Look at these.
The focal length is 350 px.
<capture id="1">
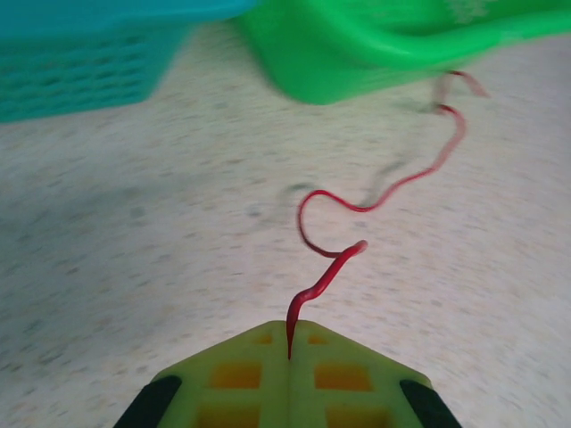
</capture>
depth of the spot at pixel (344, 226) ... 224 millimeters
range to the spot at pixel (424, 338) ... 220 millimeters
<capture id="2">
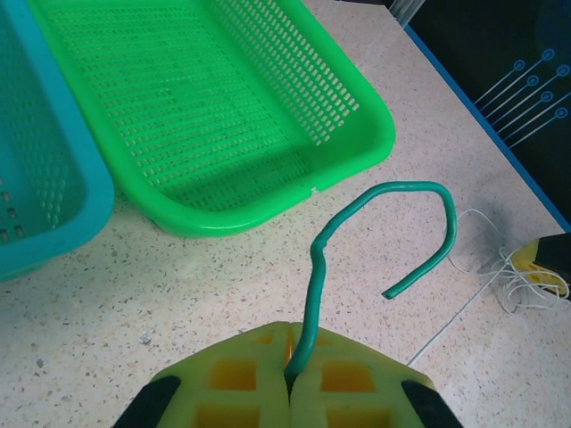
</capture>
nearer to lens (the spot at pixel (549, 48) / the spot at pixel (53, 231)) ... the spot at pixel (53, 231)
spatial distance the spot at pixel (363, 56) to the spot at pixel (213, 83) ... 303 millimeters
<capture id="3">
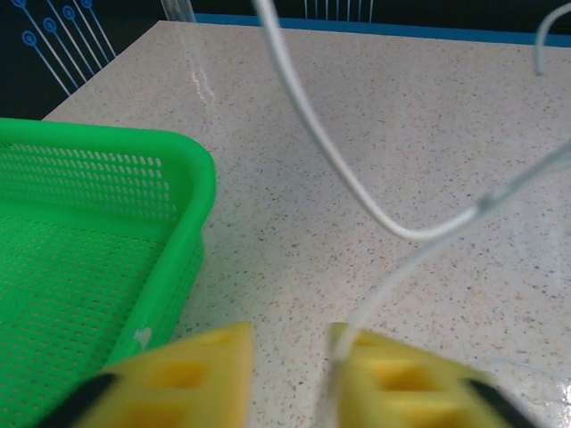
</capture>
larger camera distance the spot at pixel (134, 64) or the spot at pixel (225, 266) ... the spot at pixel (134, 64)
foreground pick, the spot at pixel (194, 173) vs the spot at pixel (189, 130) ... the spot at pixel (194, 173)
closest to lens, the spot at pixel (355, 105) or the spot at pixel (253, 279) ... the spot at pixel (253, 279)
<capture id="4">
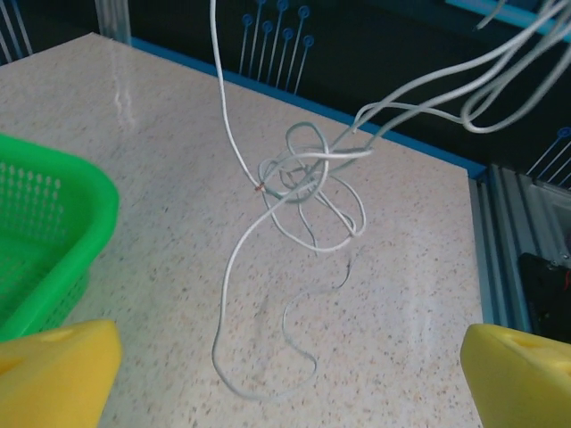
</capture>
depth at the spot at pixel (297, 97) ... 628 millimeters
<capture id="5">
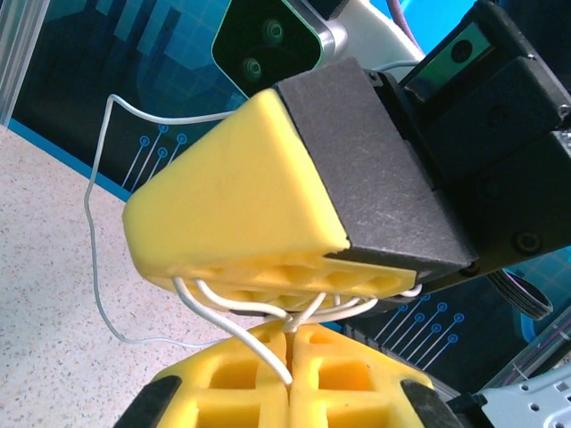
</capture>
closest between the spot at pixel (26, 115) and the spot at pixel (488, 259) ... the spot at pixel (488, 259)
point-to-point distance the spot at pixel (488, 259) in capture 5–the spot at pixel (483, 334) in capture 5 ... 624 millimeters
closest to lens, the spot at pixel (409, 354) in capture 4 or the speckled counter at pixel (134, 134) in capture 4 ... the spot at pixel (409, 354) in capture 4
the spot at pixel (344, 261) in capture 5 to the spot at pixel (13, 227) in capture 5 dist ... 460 millimeters
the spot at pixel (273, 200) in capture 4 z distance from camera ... 420 millimeters
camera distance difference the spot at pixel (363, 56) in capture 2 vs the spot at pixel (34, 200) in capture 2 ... 323 millimeters
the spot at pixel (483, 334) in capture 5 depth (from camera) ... 601 millimeters
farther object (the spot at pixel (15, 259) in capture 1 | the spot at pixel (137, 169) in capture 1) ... the spot at pixel (137, 169) in capture 1
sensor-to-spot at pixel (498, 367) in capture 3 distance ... 232 millimeters
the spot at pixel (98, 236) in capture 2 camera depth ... 272 millimeters
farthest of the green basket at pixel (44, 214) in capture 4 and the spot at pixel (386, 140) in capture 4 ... the spot at pixel (386, 140) in capture 4
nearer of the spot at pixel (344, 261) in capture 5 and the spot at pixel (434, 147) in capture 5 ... the spot at pixel (344, 261) in capture 5
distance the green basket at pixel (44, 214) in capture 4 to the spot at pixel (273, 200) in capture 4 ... 230 millimeters
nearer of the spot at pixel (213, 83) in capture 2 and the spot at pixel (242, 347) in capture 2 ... the spot at pixel (242, 347) in capture 2
